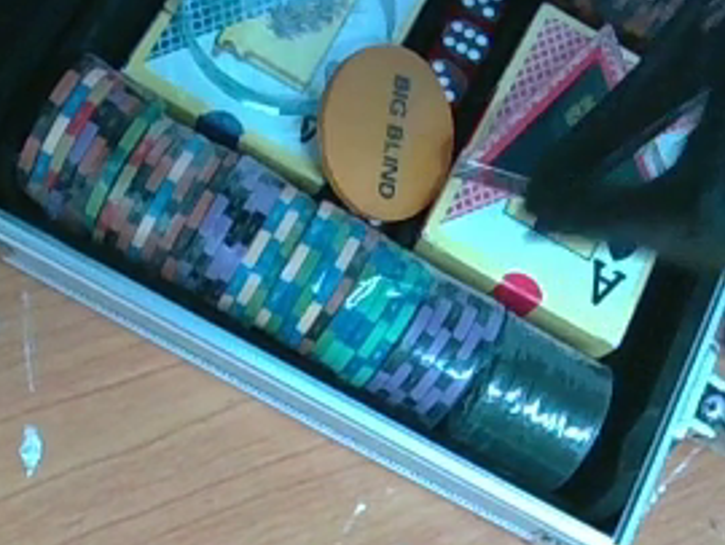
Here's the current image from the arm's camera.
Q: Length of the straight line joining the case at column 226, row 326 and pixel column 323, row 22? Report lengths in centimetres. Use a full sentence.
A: The 3D distance between the case at column 226, row 326 and pixel column 323, row 22 comes to 9.3 centimetres.
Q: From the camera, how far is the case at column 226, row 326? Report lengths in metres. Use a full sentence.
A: From the viewpoint of this photo, the case at column 226, row 326 is 0.285 metres away.
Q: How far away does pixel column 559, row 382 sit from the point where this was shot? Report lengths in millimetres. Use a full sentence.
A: The distance from the camera to pixel column 559, row 382 is 285 millimetres.
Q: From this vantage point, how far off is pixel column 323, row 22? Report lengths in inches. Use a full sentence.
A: The z-distance from the camera to pixel column 323, row 22 is 12.2 inches.
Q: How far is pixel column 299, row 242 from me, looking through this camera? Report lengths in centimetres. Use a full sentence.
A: Pixel column 299, row 242 lies at roughly 27.2 centimetres from the camera.
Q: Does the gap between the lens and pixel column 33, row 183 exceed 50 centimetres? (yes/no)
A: No
